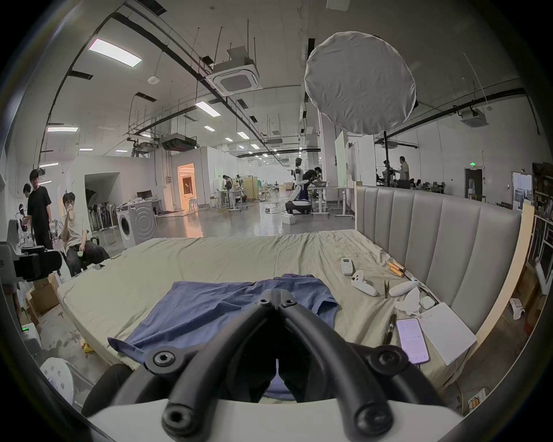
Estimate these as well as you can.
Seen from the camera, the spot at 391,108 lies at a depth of 76.4 centimeters.
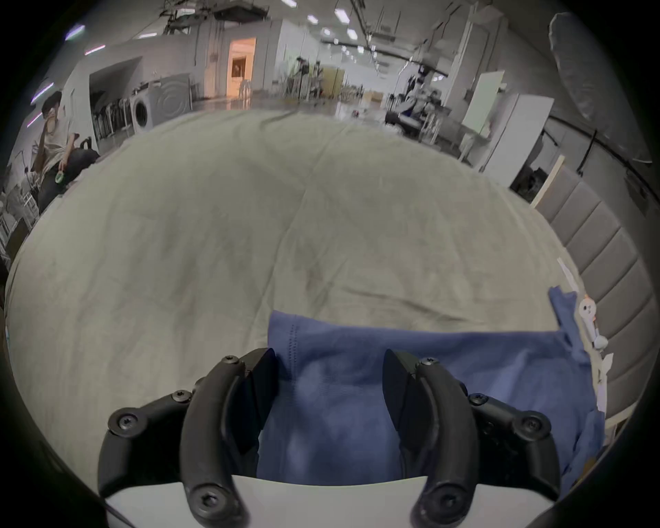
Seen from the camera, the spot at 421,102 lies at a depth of 255.6 centimeters.
